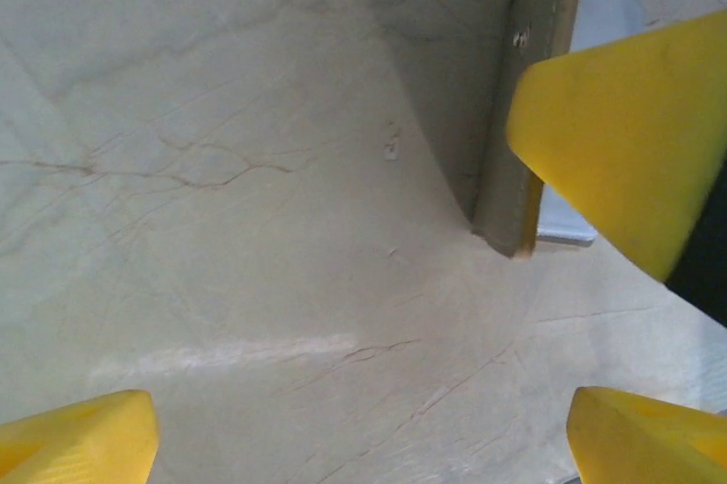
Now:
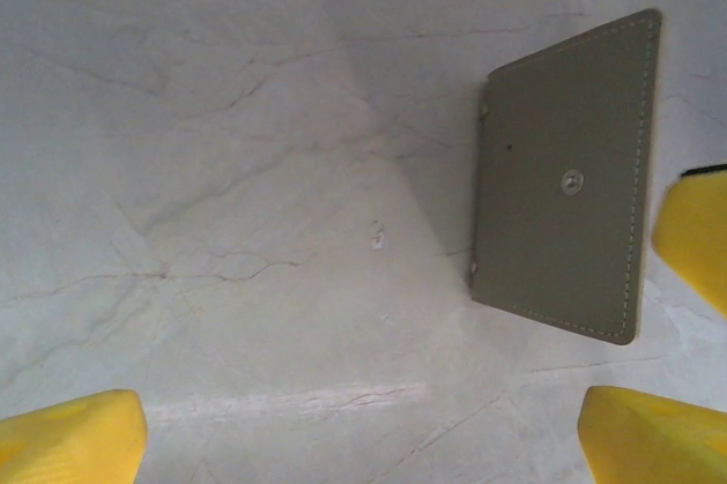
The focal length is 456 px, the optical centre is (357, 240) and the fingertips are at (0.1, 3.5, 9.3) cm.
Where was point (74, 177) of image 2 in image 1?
out of view
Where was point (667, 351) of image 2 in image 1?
[655, 302]
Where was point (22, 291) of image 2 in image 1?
out of view
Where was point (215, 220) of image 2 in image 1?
[173, 91]
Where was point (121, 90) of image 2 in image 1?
out of view
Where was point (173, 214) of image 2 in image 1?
[106, 73]
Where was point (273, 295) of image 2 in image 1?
[254, 211]
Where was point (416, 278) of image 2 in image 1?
[431, 204]
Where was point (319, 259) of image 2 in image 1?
[318, 166]
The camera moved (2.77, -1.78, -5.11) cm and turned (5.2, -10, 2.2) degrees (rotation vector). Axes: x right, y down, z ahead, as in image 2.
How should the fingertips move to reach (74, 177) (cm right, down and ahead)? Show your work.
Match in image 1: out of view, so can't triangulate
Estimated depth ≈ 15.7 cm
Right of the camera ≈ -9.9 cm
Down from the camera ≈ -2.2 cm
From the fingertips = (right, down, depth) − fingertips = (-9.9, -2.2, 15.7) − (0.1, 3.5, 9.3) = (-10.0, -5.7, 6.4) cm
Would closing now pinch that exact spot? no
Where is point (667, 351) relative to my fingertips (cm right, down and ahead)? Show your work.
Match in image 1: (655, 302)
Lens distortion: small
Without the rotation = (655, 302) rotated by (-5.2, 10, -2.2) degrees = (795, 342)
Disparity in x = 795 − 667 = 128 px
Pixels from centre = 795 − 357 = 438 px
Depth = (focal length × move right − pixels from centre × move ahead) ÷ disparity = (456 × 2.77 − 438 × (-5.11)) ÷ 128 = (1263.12 − (-2238.18)) ÷ 128 = 3501.3 ÷ 128 = 27.4 cm
Right of the camera ≈ 18.9 cm
Down from the camera ≈ 6.8 cm
From the fingertips = (right, down, depth) − fingertips = (18.9, 6.8, 27.4) − (0.1, 3.5, 9.3) = (18.8, 3.3, 18.1) cm
Would closing now pinch that exact spot? no
